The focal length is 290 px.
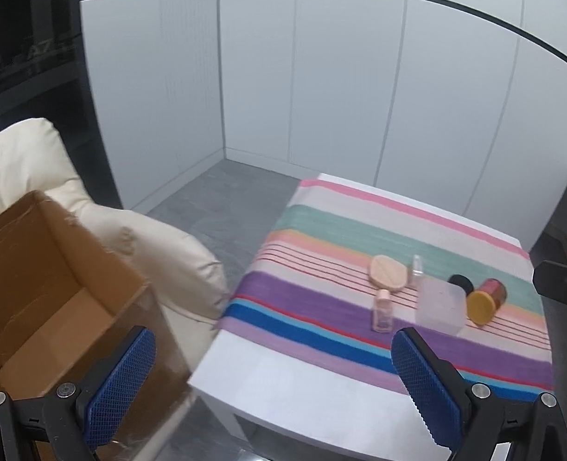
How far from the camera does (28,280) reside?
1.030ft

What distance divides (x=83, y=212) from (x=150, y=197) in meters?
0.867

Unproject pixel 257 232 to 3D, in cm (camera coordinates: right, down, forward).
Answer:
(-11.1, 0.9, 119.3)

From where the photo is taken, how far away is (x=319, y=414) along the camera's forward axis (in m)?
0.273

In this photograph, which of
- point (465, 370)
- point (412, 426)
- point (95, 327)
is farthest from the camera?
point (95, 327)

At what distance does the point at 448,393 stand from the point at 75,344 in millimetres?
482

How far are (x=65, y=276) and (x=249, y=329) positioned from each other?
339 mm

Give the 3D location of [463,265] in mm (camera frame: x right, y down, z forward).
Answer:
(346, 60, 464)

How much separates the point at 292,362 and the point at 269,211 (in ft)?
3.335

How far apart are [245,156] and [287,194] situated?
40.6 centimetres

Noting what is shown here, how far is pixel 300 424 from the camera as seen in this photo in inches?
10.40

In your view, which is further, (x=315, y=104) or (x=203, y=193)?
(x=203, y=193)

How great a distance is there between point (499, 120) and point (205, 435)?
4.874 ft

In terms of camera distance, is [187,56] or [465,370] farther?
[187,56]

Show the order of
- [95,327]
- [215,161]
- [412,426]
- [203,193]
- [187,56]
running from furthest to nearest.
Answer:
1. [215,161]
2. [203,193]
3. [187,56]
4. [95,327]
5. [412,426]

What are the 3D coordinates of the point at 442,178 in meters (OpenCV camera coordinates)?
(0.719, -0.242, 1.131)

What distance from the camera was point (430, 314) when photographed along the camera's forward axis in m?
0.352

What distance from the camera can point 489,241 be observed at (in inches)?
20.57

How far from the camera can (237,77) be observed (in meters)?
1.324

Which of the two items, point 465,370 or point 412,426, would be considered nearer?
point 412,426

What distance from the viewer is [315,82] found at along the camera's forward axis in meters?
1.168

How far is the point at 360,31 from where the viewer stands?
928 mm

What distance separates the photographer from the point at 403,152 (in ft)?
3.827
